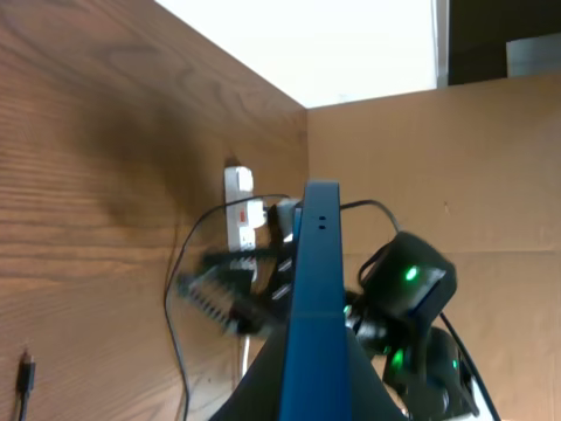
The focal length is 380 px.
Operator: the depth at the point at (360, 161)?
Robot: 99.9 cm
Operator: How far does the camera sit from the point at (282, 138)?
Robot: 91.0 cm
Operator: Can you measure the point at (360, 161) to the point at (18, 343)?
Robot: 82.1 cm
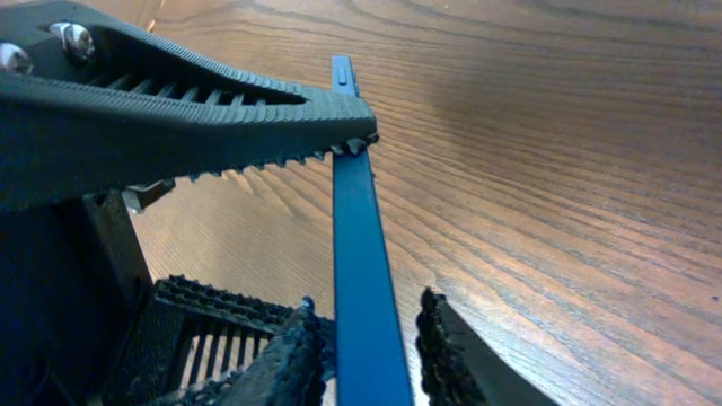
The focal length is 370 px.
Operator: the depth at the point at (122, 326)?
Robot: 12.4 cm
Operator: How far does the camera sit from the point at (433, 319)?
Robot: 8.3 cm
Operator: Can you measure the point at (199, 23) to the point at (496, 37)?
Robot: 52.6 cm
